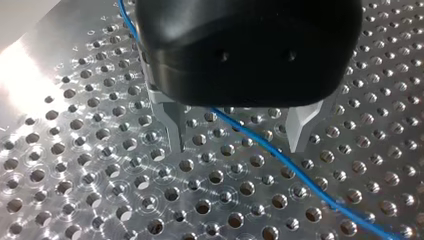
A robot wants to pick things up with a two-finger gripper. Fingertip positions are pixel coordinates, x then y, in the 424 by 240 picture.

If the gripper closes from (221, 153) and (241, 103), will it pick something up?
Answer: Yes

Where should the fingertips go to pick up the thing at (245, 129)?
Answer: [[227, 145], [245, 114]]

